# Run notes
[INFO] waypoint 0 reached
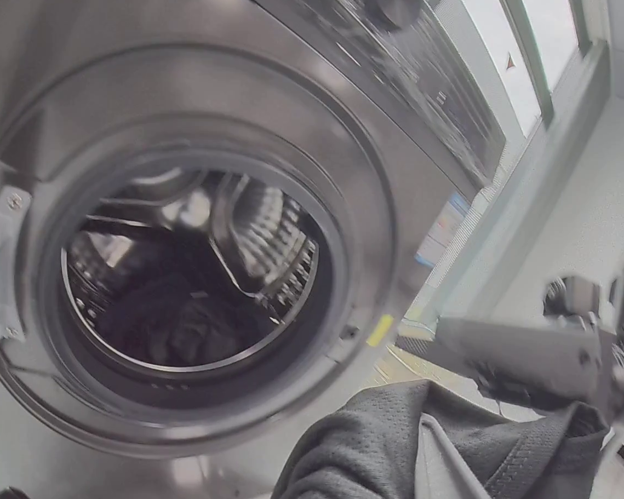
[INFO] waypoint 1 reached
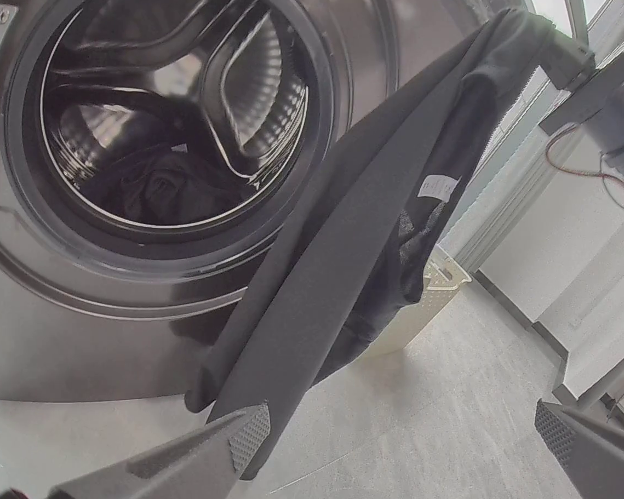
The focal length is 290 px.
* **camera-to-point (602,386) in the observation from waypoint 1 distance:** 0.949m
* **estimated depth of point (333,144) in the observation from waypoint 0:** 0.255m
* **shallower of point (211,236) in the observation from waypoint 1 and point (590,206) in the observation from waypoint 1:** Point (211,236) in the observation from waypoint 1
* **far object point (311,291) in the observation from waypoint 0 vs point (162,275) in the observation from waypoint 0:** Point (162,275) in the observation from waypoint 0
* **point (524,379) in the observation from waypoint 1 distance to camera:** 1.073m
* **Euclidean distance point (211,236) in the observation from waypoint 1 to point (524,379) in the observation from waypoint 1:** 1.518m
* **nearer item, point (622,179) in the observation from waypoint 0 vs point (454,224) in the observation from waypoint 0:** Point (454,224) in the observation from waypoint 0
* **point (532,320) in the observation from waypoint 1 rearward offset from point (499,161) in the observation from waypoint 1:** 0.287m
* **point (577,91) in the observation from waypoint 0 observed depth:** 1.282m
